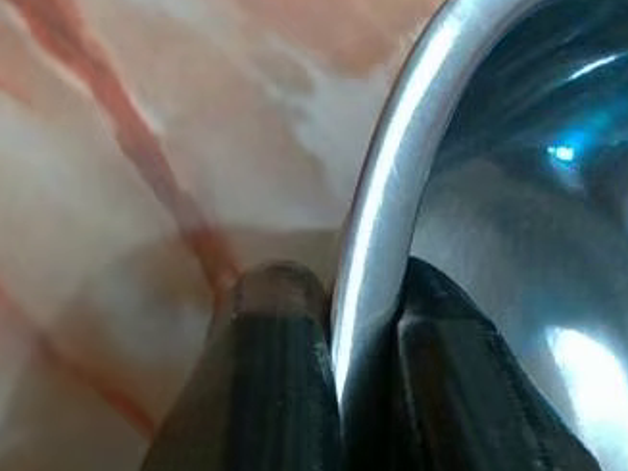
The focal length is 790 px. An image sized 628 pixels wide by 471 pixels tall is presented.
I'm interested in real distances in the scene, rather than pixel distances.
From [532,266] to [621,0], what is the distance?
0.058m

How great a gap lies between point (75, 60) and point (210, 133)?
1.25 inches

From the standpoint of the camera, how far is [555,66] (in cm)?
14.1

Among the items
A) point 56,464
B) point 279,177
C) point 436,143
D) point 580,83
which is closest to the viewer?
point 436,143

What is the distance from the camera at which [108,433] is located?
12.7cm

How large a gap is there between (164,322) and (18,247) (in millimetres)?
29

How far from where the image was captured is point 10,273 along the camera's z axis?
12.7cm

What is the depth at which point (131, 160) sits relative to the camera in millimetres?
152

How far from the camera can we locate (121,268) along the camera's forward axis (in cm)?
14.1

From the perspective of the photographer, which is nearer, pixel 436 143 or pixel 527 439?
pixel 527 439

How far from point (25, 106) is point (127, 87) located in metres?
0.023

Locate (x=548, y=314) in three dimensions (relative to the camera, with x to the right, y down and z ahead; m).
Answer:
(0.049, 0.017, 0.166)

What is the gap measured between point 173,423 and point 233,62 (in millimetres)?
129

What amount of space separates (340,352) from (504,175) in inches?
3.71

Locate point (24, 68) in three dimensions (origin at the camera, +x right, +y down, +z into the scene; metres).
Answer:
(-0.055, -0.031, 0.145)

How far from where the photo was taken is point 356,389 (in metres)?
0.076

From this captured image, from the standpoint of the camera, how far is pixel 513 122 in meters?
0.154

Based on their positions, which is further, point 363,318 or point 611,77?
point 611,77

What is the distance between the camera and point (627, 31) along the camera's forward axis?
0.138 m

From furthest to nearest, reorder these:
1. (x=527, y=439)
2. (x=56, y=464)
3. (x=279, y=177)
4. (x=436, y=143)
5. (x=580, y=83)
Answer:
(x=279, y=177), (x=580, y=83), (x=56, y=464), (x=436, y=143), (x=527, y=439)

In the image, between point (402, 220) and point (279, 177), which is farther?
point (279, 177)

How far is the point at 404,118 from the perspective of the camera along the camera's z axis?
0.089 m

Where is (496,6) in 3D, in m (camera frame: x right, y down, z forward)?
(0.023, -0.029, 0.098)
